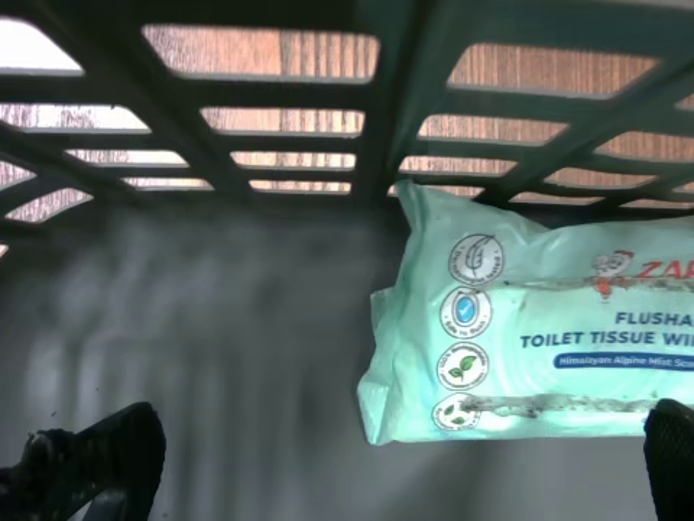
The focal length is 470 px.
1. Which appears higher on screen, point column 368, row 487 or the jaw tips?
The jaw tips.
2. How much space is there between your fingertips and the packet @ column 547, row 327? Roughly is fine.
2 inches.
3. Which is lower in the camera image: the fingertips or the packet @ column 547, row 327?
The fingertips.
